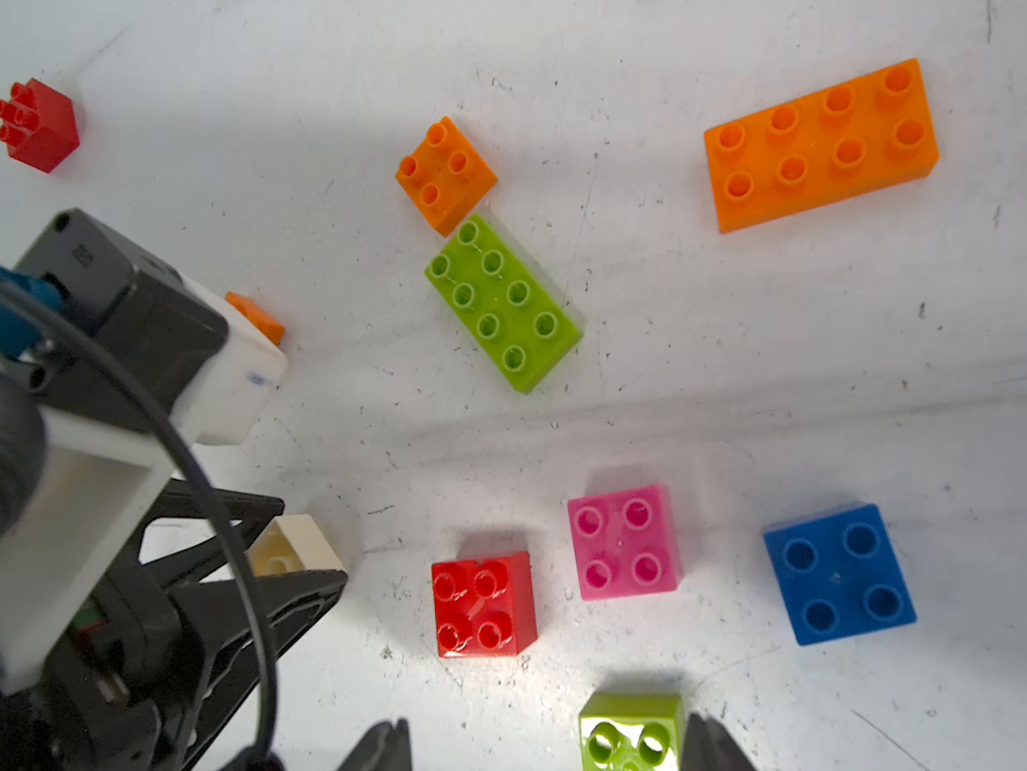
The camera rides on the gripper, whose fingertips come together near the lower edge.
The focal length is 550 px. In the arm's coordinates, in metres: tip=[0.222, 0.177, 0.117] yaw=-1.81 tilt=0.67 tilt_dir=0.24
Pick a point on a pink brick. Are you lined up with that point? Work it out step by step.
Pink brick: at (625, 539)
Where the gripper would land if it went straight down: (653, 630)
Offset right in the image ≈ -0.005 m
Offset up in the image ≈ 0.030 m
Image right, in the arm's axes = (cos(yaw), sin(yaw)) = (cos(-1.81), sin(-1.81)) = (-0.237, -0.972)
Image up, in the arm's axes = (-sin(yaw), cos(yaw)) = (0.972, -0.237)
Move = offset right × image right + offset up × image up = -0.005 × (-0.237, -0.972) + 0.030 × (0.972, -0.237) = (0.030, -0.002) m
New position = tip + move = (0.222, 0.177) + (0.030, -0.002) = (0.252, 0.175) m
Length of the move = √(0.030² + (-0.002)²) = 0.030 m
Lined up (within 0.02 m)? 0.030 ≥ 0.02, so no
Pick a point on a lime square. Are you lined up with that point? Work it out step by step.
Lime square: at (631, 760)
Where the gripper would land if it went straight down: (653, 630)
Offset right in the image ≈ -0.004 m
Offset up in the image ≈ -0.034 m
Image right, in the arm's axes = (cos(yaw), sin(yaw)) = (cos(-1.81), sin(-1.81)) = (-0.237, -0.972)
Image up, in the arm's axes = (-sin(yaw), cos(yaw)) = (0.972, -0.237)
Move = offset right × image right + offset up × image up = -0.004 × (-0.237, -0.972) + (-0.034) × (0.972, -0.237) = (-0.032, 0.012) m
New position = tip + move = (0.222, 0.177) + (-0.032, 0.012) = (0.190, 0.189) m
Length of the move = √((-0.032)² + 0.012²) = 0.034 m
Lined up (within 0.02 m)? 0.034 ≥ 0.02, so no
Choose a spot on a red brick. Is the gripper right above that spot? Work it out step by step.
Red brick: at (483, 601)
Where the gripper would land if it went straight down: (653, 630)
Offset right in the image ≈ -0.057 m
Offset up in the image ≈ 0.009 m
Image right, in the arm's axes = (cos(yaw), sin(yaw)) = (cos(-1.81), sin(-1.81)) = (-0.237, -0.972)
Image up, in the arm's axes = (-sin(yaw), cos(yaw)) = (0.972, -0.237)
Move = offset right × image right + offset up × image up = -0.057 × (-0.237, -0.972) + 0.009 × (0.972, -0.237) = (0.022, 0.053) m
New position = tip + move = (0.222, 0.177) + (0.022, 0.053) = (0.244, 0.230) m
Length of the move = √(0.022² + 0.053²) = 0.057 m
Lined up (within 0.02 m)? 0.057 ≥ 0.02, so no
